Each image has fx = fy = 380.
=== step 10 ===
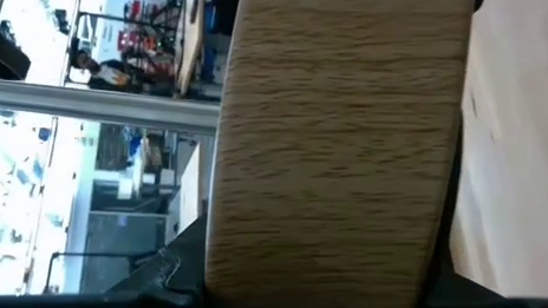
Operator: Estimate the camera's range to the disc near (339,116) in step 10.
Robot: 6.4 centimetres
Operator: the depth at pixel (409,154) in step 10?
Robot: 6.3 centimetres
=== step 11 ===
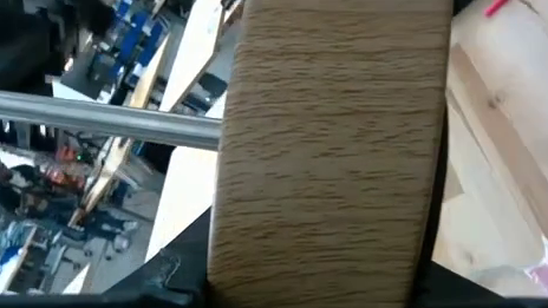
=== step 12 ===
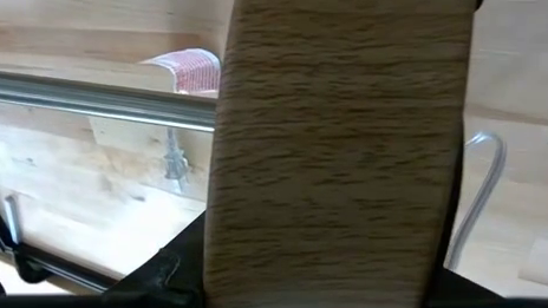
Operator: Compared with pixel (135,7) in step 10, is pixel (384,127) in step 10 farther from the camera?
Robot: No
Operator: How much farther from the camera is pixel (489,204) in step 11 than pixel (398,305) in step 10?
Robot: 43.4 centimetres
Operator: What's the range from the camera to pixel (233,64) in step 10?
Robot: 6.5 centimetres
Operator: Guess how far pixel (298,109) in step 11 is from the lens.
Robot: 6.1 centimetres
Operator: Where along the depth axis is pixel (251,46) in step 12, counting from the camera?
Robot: 6.3 centimetres
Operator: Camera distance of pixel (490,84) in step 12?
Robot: 24.6 centimetres
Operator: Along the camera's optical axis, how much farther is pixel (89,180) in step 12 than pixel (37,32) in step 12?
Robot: 10.7 centimetres
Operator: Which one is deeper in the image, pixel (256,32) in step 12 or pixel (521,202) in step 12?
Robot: Pixel (521,202) in step 12
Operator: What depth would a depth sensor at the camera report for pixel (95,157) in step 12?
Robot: 43.8 centimetres
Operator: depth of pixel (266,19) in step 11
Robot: 6.2 centimetres
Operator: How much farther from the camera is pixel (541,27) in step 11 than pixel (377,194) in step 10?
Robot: 49.1 centimetres
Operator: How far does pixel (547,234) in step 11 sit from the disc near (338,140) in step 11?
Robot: 47.7 centimetres
